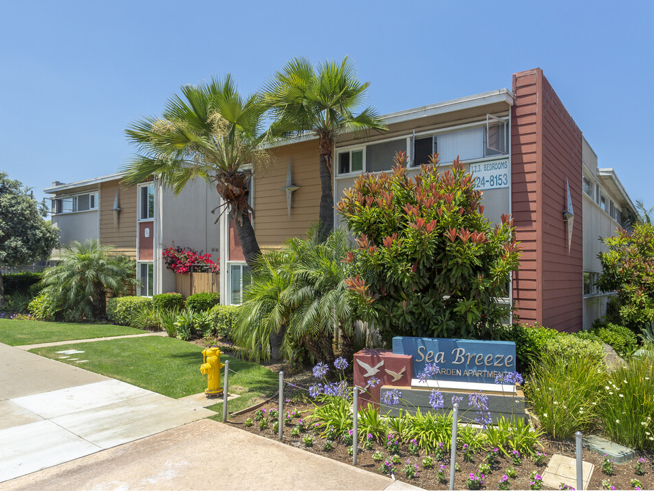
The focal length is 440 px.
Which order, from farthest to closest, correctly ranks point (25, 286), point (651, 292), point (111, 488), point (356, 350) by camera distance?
point (25, 286) > point (651, 292) > point (356, 350) > point (111, 488)

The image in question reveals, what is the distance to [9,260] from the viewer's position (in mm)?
20058

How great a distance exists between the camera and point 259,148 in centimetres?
1151

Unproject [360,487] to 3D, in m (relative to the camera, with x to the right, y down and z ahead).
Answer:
(0.36, 2.60, 4.72)

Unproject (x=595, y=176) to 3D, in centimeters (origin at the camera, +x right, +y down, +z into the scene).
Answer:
(933, -241, 1493)

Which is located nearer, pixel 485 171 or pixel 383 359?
pixel 383 359

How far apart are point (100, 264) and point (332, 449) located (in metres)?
15.3

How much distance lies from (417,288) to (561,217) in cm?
568

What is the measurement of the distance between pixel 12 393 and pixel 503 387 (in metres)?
8.59

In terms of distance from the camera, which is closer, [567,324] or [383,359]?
[383,359]

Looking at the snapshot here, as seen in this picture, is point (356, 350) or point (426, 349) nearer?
point (426, 349)

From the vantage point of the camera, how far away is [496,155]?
31.5 feet

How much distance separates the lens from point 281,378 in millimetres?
6125

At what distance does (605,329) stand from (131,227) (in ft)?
59.2

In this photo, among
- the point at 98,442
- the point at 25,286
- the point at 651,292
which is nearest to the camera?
the point at 98,442

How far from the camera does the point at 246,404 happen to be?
299 inches

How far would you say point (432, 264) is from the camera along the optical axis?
7184 millimetres

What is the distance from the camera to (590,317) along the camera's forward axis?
13.9 m

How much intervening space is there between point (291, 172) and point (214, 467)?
30.3 ft

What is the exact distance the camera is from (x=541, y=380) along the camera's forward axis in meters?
6.24

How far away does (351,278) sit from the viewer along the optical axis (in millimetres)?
7603

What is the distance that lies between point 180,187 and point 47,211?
17099 millimetres

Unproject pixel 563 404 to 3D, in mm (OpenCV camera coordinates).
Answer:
(3149, 2113, 5718)
